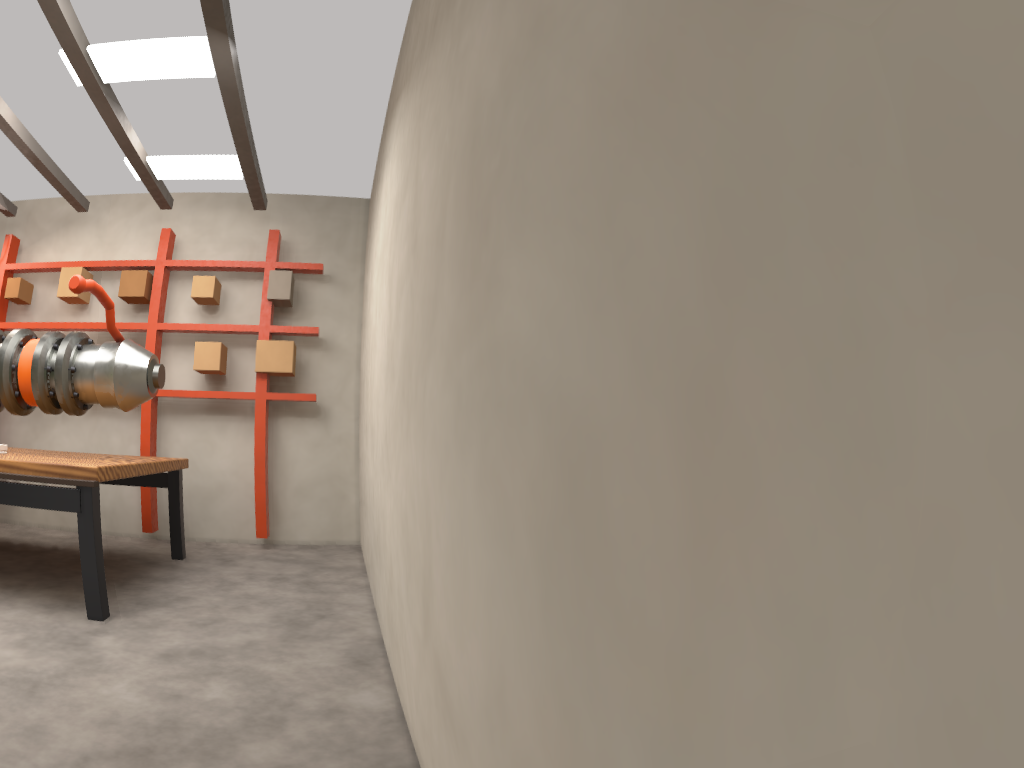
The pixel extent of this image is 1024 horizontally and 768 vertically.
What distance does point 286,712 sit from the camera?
1466 mm

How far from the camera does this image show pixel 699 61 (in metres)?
0.240

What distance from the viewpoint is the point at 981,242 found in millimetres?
111

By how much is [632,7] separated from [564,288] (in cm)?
22.5

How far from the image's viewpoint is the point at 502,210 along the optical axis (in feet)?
1.914

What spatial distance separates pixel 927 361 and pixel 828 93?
4.46 inches

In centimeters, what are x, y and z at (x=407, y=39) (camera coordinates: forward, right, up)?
(234.2, -55.0, 181.5)

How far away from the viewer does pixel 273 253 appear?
442.0 cm

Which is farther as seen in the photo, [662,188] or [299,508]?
[299,508]

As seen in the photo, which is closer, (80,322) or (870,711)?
(870,711)

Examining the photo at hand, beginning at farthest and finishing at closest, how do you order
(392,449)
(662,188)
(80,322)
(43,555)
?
(80,322) → (43,555) → (392,449) → (662,188)

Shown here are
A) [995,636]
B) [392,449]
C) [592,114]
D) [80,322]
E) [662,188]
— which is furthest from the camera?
[80,322]

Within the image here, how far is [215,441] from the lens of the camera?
4308 millimetres

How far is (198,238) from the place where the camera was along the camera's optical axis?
4.416 m

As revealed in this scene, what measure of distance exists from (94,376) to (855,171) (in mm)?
3628

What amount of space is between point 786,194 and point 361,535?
4.668m

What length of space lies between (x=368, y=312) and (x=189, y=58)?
2124 mm

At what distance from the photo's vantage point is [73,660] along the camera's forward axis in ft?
4.698

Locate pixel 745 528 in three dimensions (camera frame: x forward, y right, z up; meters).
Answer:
(0.215, 0.104, -0.065)

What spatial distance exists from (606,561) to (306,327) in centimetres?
458.1

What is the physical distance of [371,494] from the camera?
2.830 metres

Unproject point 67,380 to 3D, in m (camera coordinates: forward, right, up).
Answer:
(2.481, -2.770, 0.022)

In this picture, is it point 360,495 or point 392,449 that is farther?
point 360,495
